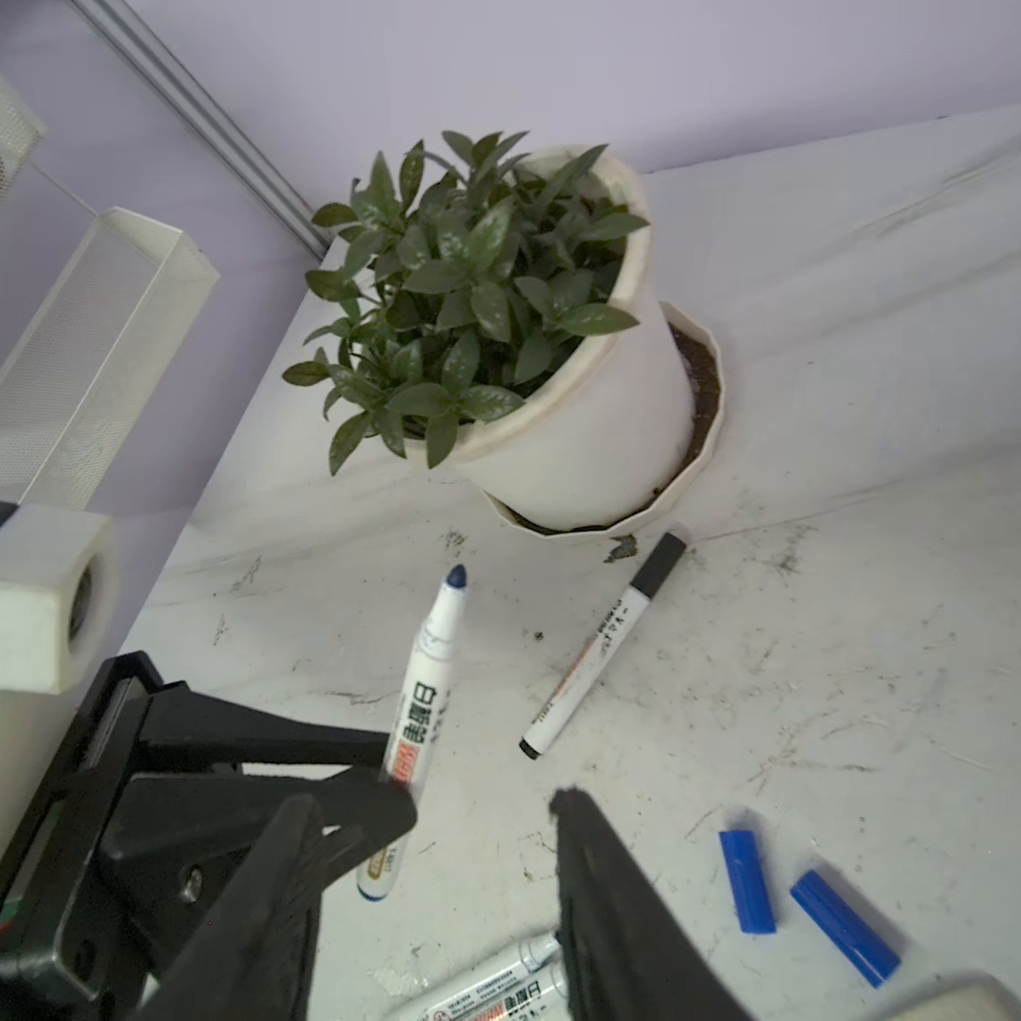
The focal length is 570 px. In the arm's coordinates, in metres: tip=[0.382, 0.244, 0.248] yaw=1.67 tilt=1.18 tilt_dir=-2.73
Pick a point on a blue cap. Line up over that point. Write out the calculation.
Blue cap: at (817, 898)
Going straight down, the gripper lands at: (731, 880)
Gap right in the image ~ 0.029 m
Gap up in the image ~ -0.007 m
Image right, in the arm's axes = (cos(yaw), sin(yaw)) = (cos(1.67), sin(1.67)) = (-0.099, 0.995)
Image up, in the arm's axes = (-sin(yaw), cos(yaw)) = (-0.995, -0.099)
Move = gap right * image right + gap up * image up = 0.029 * (-0.099, 0.995) + (-0.007) * (-0.995, -0.099) = (0.004, 0.030) m
New position = tip + move = (0.382, 0.244) + (0.004, 0.030) = (0.386, 0.274) m
Distance to move = sqrt(0.004**2 + 0.030**2) = 0.030 m
Lined up to begin with (within 0.02 m)? 0.030 >= 0.02, so no
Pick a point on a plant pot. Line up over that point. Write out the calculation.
Plant pot: at (578, 459)
Going straight down, the gripper lands at: (731, 880)
Gap right in the image ~ -0.006 m
Gap up in the image ~ 0.160 m
Image right, in the arm's axes = (cos(yaw), sin(yaw)) = (cos(1.67), sin(1.67)) = (-0.099, 0.995)
Image up, in the arm's axes = (-sin(yaw), cos(yaw)) = (-0.995, -0.099)
Move = gap right * image right + gap up * image up = -0.006 * (-0.099, 0.995) + 0.160 * (-0.995, -0.099) = (-0.159, -0.022) m
New position = tip + move = (0.382, 0.244) + (-0.159, -0.022) = (0.223, 0.222) m
Distance to move = sqrt((-0.159)**2 + (-0.022)**2) = 0.161 m
Lined up to begin with (within 0.02 m)? 0.161 >= 0.02, so no
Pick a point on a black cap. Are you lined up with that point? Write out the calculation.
Black cap: at (670, 547)
Going straight down, the gripper lands at: (731, 880)
Gap right in the image ~ 0.012 m (measured parallel to the ground, though from here the point appears left of the landing spot)
Gap up in the image ~ 0.141 m
Image right, in the arm's axes = (cos(yaw), sin(yaw)) = (cos(1.67), sin(1.67)) = (-0.099, 0.995)
Image up, in the arm's axes = (-sin(yaw), cos(yaw)) = (-0.995, -0.099)
Move = gap right * image right + gap up * image up = 0.012 * (-0.099, 0.995) + 0.141 * (-0.995, -0.099) = (-0.141, -0.002) m
New position = tip + move = (0.382, 0.244) + (-0.141, -0.002) = (0.241, 0.242) m
Distance to move = sqrt((-0.141)**2 + (-0.002)**2) = 0.141 m
Lined up (within 0.02 m)? 0.141 >= 0.02, so no
